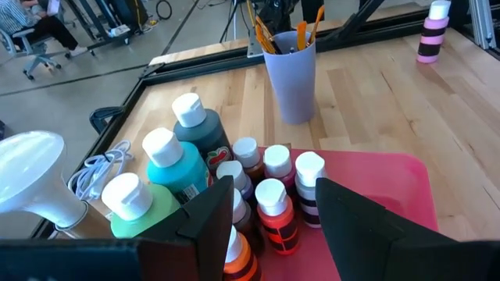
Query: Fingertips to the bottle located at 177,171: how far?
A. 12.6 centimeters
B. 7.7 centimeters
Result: A.
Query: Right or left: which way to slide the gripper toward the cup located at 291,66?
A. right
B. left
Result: A.
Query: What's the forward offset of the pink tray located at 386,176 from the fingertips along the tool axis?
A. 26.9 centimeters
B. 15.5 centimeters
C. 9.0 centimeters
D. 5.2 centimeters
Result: B.
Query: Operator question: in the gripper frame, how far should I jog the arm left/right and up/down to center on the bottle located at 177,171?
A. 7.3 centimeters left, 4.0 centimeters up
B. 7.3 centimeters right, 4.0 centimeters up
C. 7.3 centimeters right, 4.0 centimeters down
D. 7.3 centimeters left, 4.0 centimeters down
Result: D.
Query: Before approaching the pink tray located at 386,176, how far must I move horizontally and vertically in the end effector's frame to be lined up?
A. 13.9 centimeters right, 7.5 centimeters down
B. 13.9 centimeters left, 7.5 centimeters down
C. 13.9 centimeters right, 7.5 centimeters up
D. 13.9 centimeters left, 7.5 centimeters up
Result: A.
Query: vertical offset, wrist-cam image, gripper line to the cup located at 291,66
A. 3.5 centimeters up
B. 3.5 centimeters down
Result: A.
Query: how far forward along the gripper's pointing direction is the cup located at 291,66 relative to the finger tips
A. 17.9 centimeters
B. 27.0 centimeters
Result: B.
